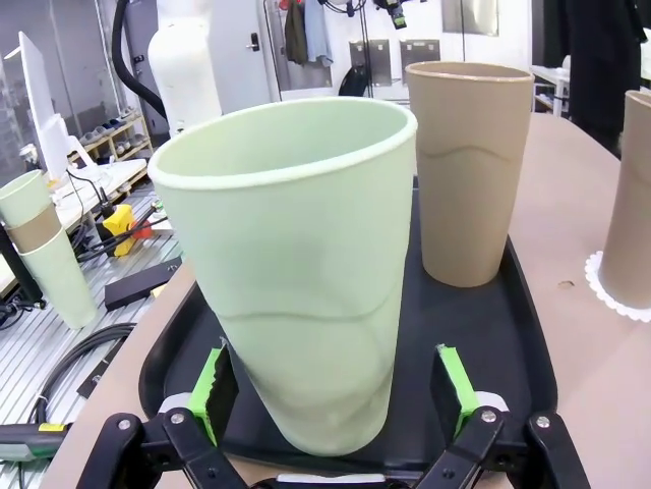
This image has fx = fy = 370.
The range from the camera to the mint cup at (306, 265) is 9 centimetres.
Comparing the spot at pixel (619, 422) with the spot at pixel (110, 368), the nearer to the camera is the spot at pixel (619, 422).
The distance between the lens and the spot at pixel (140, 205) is 86 centimetres.
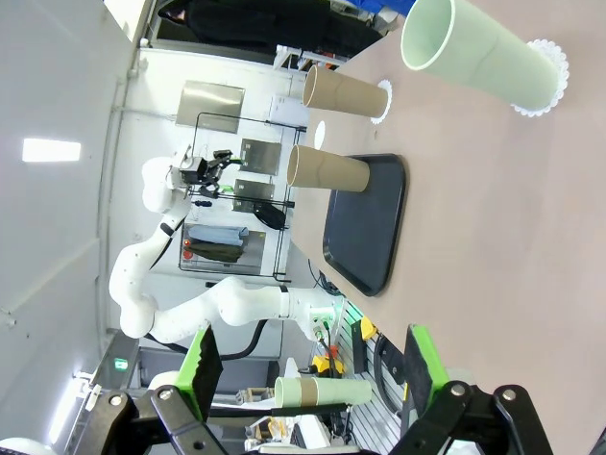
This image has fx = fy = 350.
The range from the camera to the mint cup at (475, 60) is 25 centimetres.
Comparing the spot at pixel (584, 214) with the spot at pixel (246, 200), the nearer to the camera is the spot at pixel (584, 214).
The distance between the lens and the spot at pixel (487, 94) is 39 centimetres.
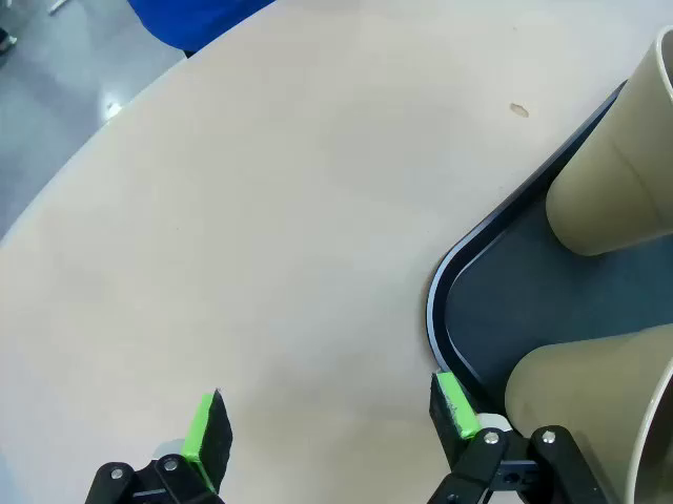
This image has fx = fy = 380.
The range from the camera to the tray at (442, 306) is 24 centimetres.
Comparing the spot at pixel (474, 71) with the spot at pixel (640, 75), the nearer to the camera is the spot at pixel (640, 75).
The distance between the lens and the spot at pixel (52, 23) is 166 centimetres.
